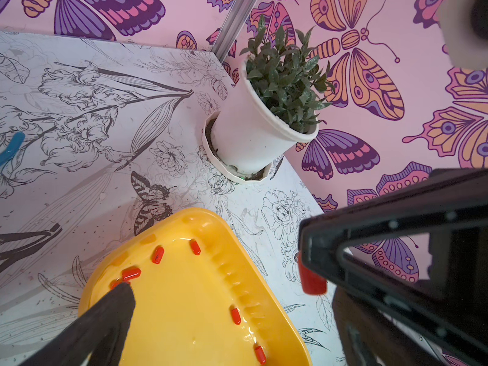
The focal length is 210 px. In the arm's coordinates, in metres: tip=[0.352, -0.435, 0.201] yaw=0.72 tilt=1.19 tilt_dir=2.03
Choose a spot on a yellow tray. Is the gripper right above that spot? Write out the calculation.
Yellow tray: pixel (188, 310)
Going straight down, the gripper lands at: (141, 323)
Gap right in the picture ≈ 0.052 m
Gap up in the picture ≈ 0.013 m
Picture right, in the arm's axes = (cos(yaw), sin(yaw)) = (cos(0.72), sin(0.72)) = (0.752, 0.659)
Picture up, in the arm's axes = (-sin(yaw), cos(yaw)) = (-0.659, 0.752)
Move = gap right × picture right + gap up × picture up = 0.052 × (0.752, 0.659) + 0.013 × (-0.659, 0.752) = (0.031, 0.044) m
Target = tip + move = (0.352, -0.435) + (0.031, 0.044) = (0.383, -0.391) m
Length of the move = √(0.031² + 0.044²) = 0.054 m
Lined up (within 0.02 m)? 0.054 ≥ 0.02, so no
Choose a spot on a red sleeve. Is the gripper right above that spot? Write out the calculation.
Red sleeve: pixel (312, 280)
Going straight down, the gripper lands at: (141, 323)
Gap right in the picture ≈ 0.020 m
Gap up in the picture ≈ 0.003 m
Picture right, in the arm's axes = (cos(yaw), sin(yaw)) = (cos(0.72), sin(0.72)) = (0.752, 0.659)
Picture up, in the arm's axes = (-sin(yaw), cos(yaw)) = (-0.659, 0.752)
Move = gap right × picture right + gap up × picture up = 0.020 × (0.752, 0.659) + 0.003 × (-0.659, 0.752) = (0.013, 0.015) m
Target = tip + move = (0.352, -0.435) + (0.013, 0.015) = (0.365, -0.420) m
Length of the move = √(0.013² + 0.015²) = 0.01985 m
Lined up (within 0.02 m)? 0.01985 < 0.02, so yes
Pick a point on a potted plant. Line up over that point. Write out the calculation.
Potted plant: pixel (281, 75)
Going straight down, the gripper lands at: (141, 323)
Gap right in the picture ≈ 0.083 m
Gap up in the picture ≈ 0.273 m
Picture right, in the arm's axes = (cos(yaw), sin(yaw)) = (cos(0.72), sin(0.72)) = (0.752, 0.659)
Picture up, in the arm's axes = (-sin(yaw), cos(yaw)) = (-0.659, 0.752)
Move = gap right × picture right + gap up × picture up = 0.083 × (0.752, 0.659) + 0.273 × (-0.659, 0.752) = (-0.117, 0.260) m
Target = tip + move = (0.352, -0.435) + (-0.117, 0.260) = (0.235, -0.175) m
Length of the move = √((-0.117)² + 0.260²) = 0.285 m
Lined up before moving (within 0.02 m)? 0.285 ≥ 0.02, so no
